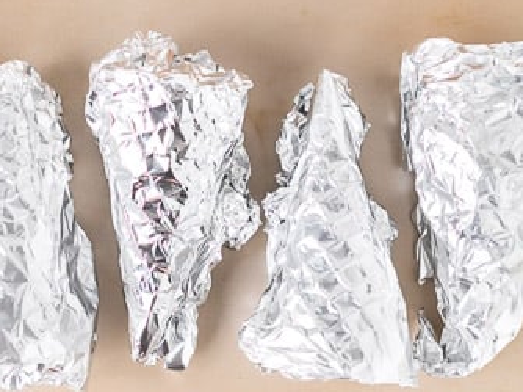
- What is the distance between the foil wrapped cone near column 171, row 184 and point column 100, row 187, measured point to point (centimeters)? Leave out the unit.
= 5
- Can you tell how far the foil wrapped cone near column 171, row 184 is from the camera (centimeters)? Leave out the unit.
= 70
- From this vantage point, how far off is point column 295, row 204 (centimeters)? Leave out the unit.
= 71
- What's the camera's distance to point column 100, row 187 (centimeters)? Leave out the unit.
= 74
